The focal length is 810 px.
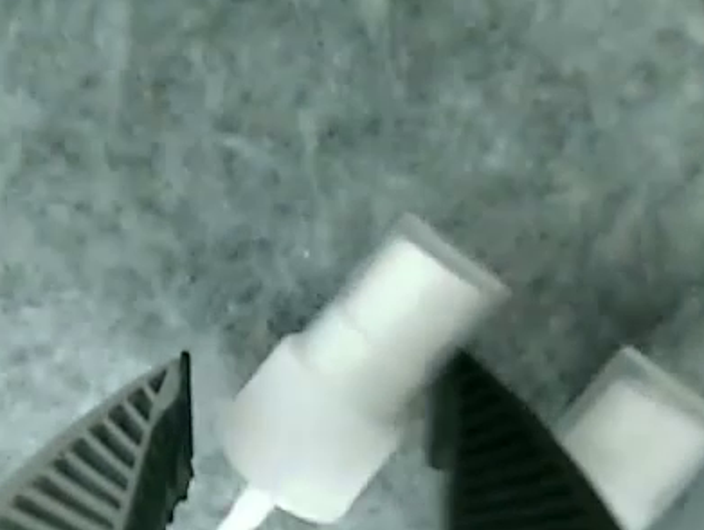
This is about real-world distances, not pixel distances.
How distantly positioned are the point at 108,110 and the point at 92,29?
11 mm

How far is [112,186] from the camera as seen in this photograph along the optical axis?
4.61 inches

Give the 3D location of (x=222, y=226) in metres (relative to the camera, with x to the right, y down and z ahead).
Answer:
(-0.019, -0.006, 0.119)

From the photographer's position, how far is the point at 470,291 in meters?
0.11

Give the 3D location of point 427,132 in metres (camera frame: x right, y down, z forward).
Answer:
(0.010, -0.018, 0.115)

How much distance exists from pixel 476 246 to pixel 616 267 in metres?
0.02

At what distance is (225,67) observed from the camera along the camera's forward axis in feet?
0.37

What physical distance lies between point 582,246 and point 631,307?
0.039 feet

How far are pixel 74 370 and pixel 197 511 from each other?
0.03 meters

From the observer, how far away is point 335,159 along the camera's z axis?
0.381 feet

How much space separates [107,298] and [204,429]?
0.086 feet

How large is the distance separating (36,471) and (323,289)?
0.05 metres

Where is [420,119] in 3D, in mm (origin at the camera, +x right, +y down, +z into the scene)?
(9, -20, 115)

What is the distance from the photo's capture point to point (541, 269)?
12.1 centimetres

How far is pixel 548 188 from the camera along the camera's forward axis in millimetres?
117

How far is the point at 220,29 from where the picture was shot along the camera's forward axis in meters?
0.11

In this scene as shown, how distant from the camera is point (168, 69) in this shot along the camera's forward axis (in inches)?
4.43

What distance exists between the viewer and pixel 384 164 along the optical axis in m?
0.12
